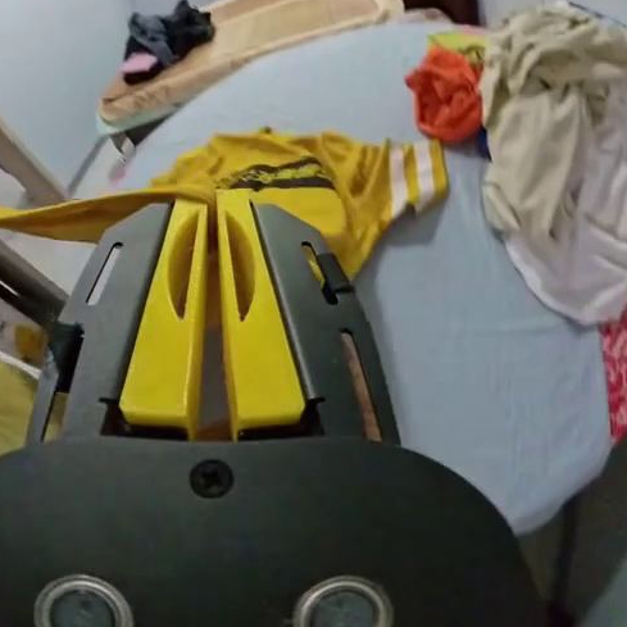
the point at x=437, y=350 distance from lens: 41.8 centimeters
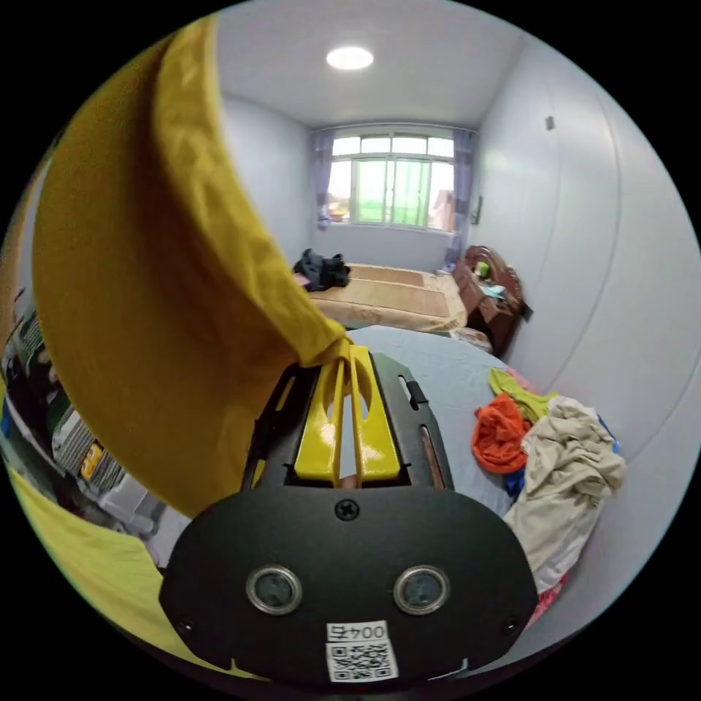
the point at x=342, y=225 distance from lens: 315.1 centimeters
